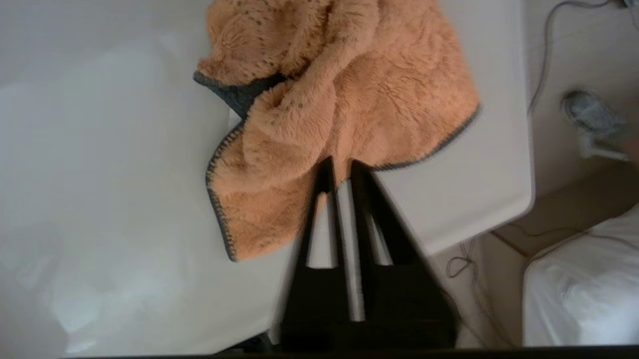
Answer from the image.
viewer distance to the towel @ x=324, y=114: 0.138 metres
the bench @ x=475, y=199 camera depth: 0.236 metres
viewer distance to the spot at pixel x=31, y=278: 0.194 metres
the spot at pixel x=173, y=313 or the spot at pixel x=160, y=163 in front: The spot at pixel x=160, y=163
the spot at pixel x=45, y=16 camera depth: 0.145 metres
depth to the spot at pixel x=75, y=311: 0.209 metres
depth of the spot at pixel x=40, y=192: 0.174 metres
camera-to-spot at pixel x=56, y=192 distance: 0.176 metres
